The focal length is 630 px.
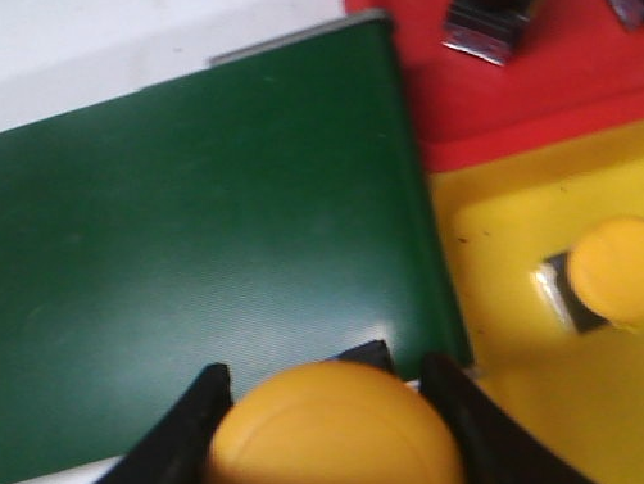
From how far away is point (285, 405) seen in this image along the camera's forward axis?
0.084 m

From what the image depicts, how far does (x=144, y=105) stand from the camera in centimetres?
27.1

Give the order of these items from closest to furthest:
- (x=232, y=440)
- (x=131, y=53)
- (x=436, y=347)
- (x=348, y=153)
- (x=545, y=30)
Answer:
(x=232, y=440) < (x=436, y=347) < (x=348, y=153) < (x=545, y=30) < (x=131, y=53)

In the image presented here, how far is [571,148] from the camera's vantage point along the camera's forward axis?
0.282 meters

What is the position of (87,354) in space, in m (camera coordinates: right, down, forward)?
(-0.094, 0.045, 0.255)

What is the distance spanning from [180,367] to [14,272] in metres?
0.085

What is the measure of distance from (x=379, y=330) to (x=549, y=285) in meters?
0.096

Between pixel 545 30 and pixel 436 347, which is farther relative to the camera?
pixel 545 30

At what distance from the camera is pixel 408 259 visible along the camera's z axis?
0.241m

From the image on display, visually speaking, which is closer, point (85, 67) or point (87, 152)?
point (87, 152)

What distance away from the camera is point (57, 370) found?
0.840ft

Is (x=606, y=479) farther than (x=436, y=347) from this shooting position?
Yes

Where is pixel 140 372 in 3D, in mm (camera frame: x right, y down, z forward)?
(-71, 52, 250)

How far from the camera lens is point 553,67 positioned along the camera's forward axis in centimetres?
31.5

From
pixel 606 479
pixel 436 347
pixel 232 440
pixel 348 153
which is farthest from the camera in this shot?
pixel 606 479

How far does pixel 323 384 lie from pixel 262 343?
161mm

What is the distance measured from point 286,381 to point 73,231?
206 millimetres

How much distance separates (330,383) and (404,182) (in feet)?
0.557

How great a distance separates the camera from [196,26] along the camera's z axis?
35.5 centimetres

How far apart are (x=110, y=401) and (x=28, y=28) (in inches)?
9.54

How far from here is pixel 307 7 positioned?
13.64 inches

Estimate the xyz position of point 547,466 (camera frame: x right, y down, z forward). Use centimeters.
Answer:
(2.7, 2.7, 7.7)

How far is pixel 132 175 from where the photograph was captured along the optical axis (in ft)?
0.874
